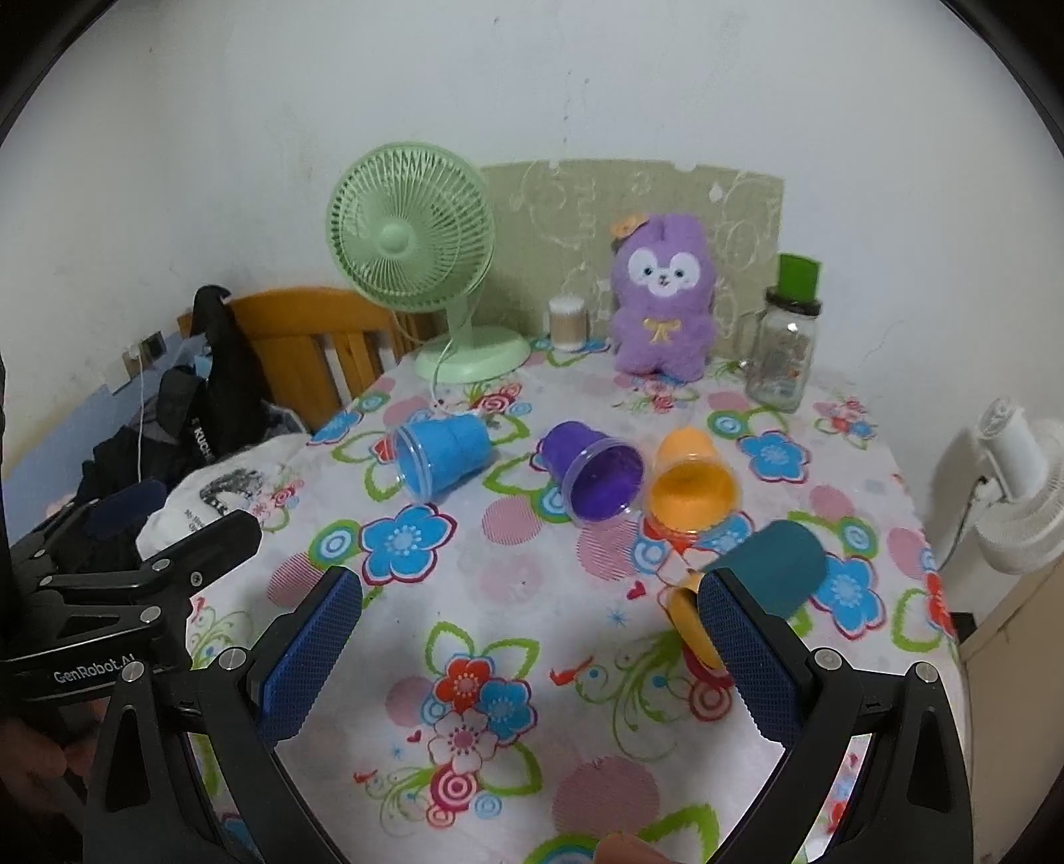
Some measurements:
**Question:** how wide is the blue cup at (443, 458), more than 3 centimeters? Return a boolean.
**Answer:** true

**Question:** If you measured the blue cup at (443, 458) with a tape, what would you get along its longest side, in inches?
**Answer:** 3.9

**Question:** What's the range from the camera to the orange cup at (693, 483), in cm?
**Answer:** 31.4

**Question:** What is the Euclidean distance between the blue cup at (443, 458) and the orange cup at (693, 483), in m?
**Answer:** 0.209

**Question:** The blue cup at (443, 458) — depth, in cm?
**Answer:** 34.5

